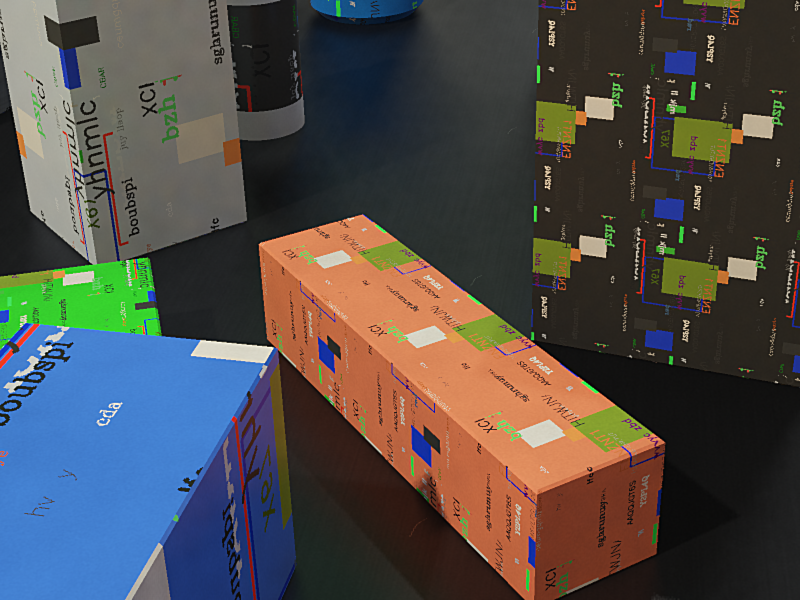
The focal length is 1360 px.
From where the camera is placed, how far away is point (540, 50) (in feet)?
1.444

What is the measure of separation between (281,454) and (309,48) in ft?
1.507

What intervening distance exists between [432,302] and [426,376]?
0.044 meters

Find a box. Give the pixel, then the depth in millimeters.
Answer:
[466, 408], 386 millimeters

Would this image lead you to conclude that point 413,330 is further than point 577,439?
Yes

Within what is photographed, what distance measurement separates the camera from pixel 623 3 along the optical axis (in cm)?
42.2

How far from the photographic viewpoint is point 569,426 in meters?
0.377

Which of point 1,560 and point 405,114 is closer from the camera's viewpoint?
point 1,560

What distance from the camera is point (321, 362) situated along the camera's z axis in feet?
1.508

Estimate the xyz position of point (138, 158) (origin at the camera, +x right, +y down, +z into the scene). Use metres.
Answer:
(-0.105, -0.057, 0.544)

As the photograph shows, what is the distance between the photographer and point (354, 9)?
2.657 feet

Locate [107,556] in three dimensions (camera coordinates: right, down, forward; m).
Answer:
(-0.061, 0.053, 0.282)

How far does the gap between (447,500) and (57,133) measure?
241 millimetres

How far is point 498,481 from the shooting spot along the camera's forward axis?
1.212 ft

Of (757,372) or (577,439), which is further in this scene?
(757,372)

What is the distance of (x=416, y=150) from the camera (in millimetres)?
651

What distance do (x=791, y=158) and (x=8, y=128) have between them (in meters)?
0.419

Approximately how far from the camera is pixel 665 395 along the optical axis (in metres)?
0.462
